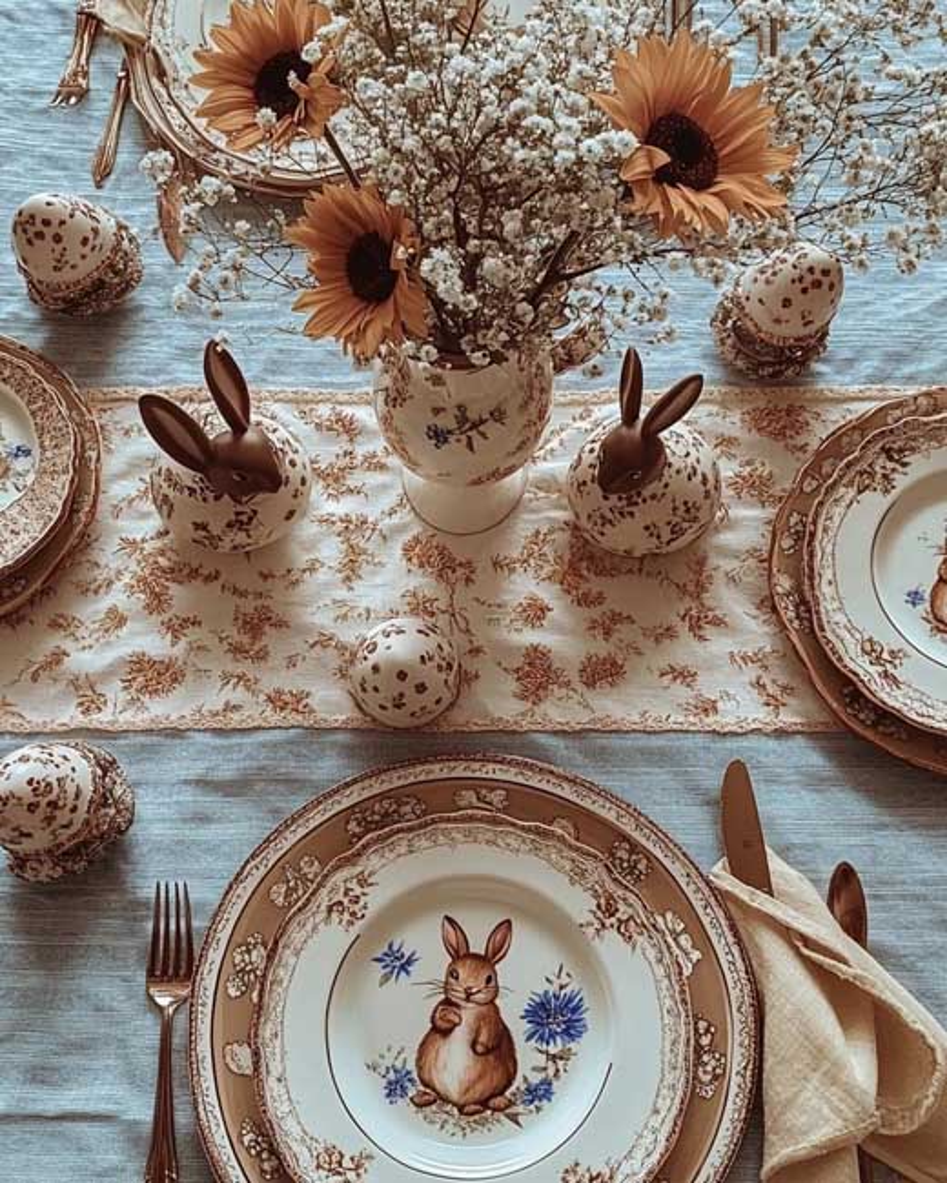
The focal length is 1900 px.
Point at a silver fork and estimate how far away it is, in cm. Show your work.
Pixel: (166, 1000)
Opposite edges: (159, 1182), (166, 883)
Size in pixels = sqrt((166 - 159)^2 + (1182 - 883)^2) = 299 px
Real size: about 17.4 cm
Depth = focal length * real size / size in pixels = 1900 * 17.4 / 299 = 110.6 cm
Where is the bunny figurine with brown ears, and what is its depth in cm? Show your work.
Pixel: (226, 466)
Opposite edges: (204, 350), (263, 545)
Size in pixels = sqrt((263 - 204)^2 + (545 - 350)^2) = 204 px
Real size: about 12.5 cm
Depth = focal length * real size / size in pixels = 1900 * 12.5 / 204 = 116.4 cm
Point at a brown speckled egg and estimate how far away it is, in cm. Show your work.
Pixel: (791, 292)
Opposite edges: (742, 312), (842, 272)
Size in pixels = sqrt((842 - 742)^2 + (312 - 272)^2) = 108 px
Real size: about 7.0 cm
Depth = focal length * real size / size in pixels = 1900 * 7.0 / 108 = 123.1 cm
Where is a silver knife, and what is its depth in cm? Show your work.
Pixel: (743, 830)
Opposite edges: (733, 761), (758, 890)
Size in pixels = sqrt((758 - 733)^2 + (890 - 761)^2) = 131 px
Real size: about 7.8 cm
Depth = focal length * real size / size in pixels = 1900 * 7.8 / 131 = 113.1 cm
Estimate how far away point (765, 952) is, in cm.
107.6
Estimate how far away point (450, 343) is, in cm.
103.4
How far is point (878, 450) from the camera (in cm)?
122.1
